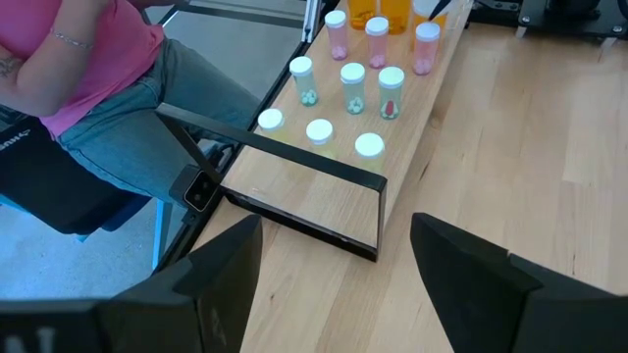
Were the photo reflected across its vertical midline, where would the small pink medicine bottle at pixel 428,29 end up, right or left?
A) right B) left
B
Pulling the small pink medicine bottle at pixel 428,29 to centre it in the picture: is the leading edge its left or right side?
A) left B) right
A
